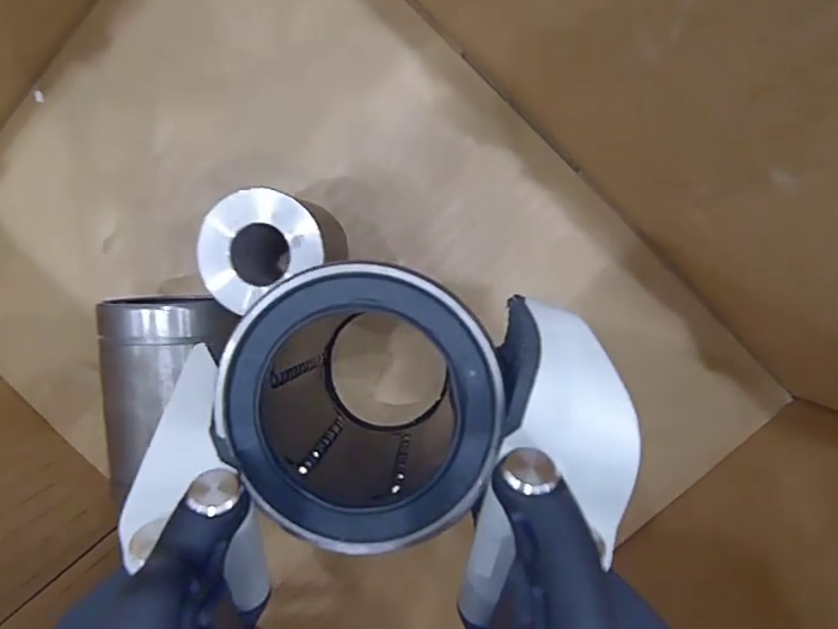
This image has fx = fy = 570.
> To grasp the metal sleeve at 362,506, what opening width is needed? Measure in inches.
1.9 inches
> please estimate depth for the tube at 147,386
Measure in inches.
6.8 inches
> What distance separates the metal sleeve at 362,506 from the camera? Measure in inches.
3.7 inches
